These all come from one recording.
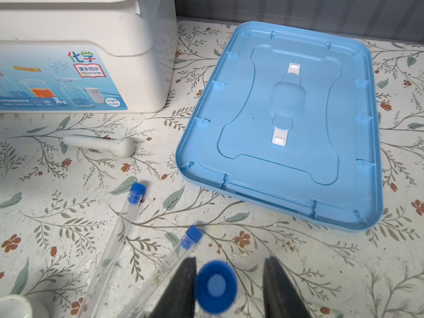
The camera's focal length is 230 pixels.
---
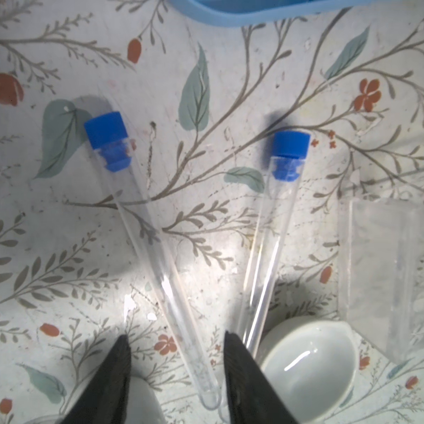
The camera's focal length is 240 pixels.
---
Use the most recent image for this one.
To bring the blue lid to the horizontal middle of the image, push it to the left.
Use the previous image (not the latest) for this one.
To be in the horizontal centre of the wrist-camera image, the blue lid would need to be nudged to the left.
